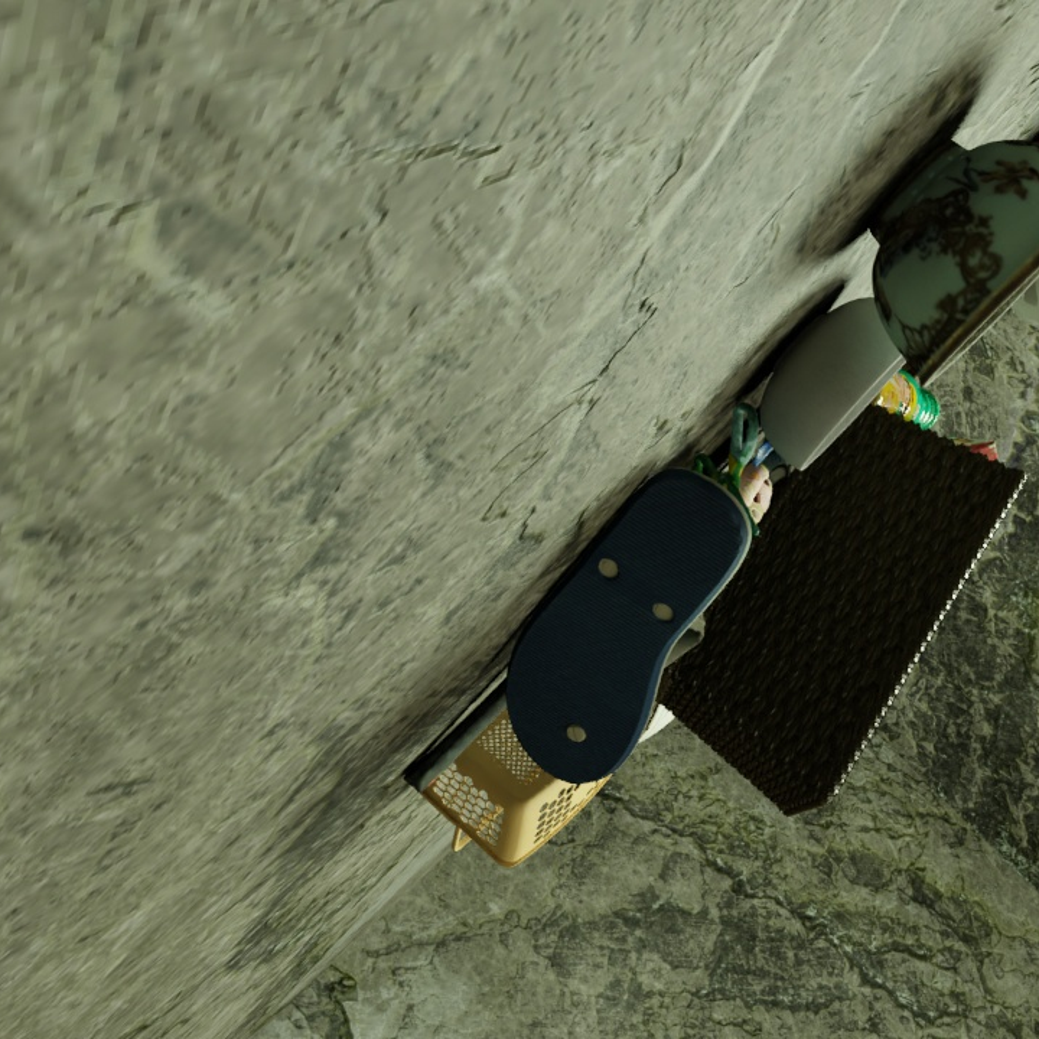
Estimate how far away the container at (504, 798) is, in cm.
124.9
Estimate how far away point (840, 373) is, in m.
0.91
